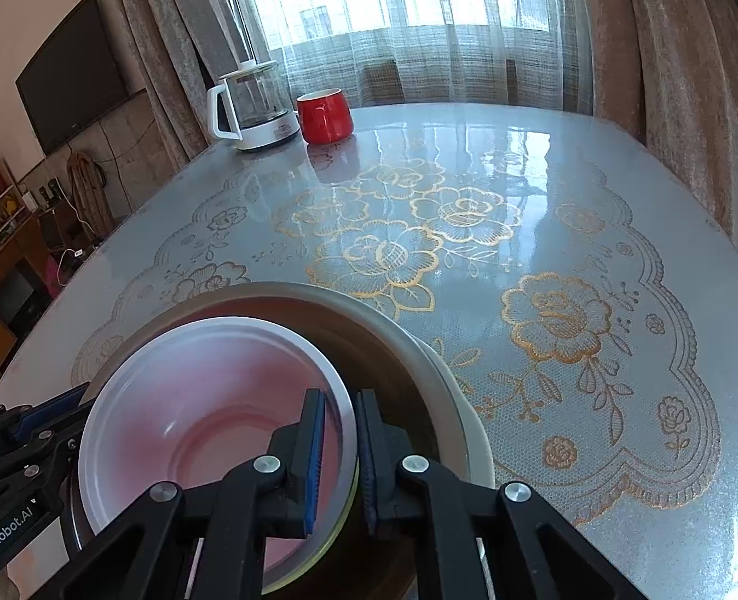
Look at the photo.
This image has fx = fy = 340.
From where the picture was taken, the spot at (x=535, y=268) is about 25 cm away.
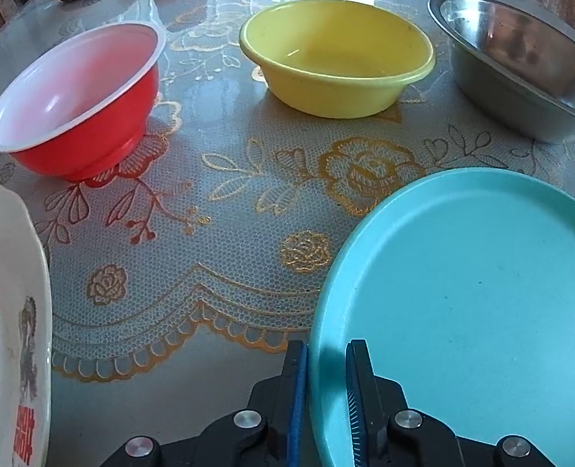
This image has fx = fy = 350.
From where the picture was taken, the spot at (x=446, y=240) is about 15 cm away.
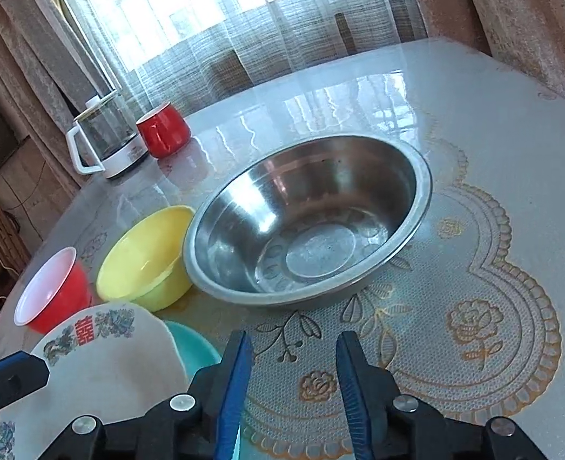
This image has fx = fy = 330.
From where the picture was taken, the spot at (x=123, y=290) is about 29 cm away.
